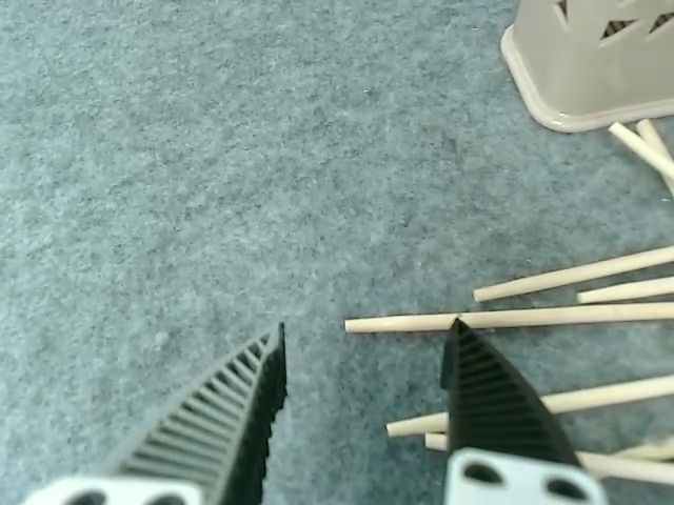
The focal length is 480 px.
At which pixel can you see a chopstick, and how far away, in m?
[506,319], 0.150 m

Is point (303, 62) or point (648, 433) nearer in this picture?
point (648, 433)

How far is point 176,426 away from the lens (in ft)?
0.30

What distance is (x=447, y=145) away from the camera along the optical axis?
17.9 centimetres

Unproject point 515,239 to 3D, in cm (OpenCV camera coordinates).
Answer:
(6.6, -0.2, 16.4)

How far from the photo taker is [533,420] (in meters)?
0.09

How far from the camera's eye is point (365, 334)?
0.15 m

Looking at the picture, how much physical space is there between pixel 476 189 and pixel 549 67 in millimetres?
49

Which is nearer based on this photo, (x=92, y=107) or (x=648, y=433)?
(x=648, y=433)

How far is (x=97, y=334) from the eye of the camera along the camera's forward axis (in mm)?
160

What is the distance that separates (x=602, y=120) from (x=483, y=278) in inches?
3.00

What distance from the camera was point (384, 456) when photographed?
0.470 feet

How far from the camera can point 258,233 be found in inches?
6.72

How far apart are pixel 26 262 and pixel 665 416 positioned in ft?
0.70

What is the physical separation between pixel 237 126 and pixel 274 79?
2.7cm

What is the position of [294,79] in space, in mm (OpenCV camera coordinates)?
(-12, -67, 195)

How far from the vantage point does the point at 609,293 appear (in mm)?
151
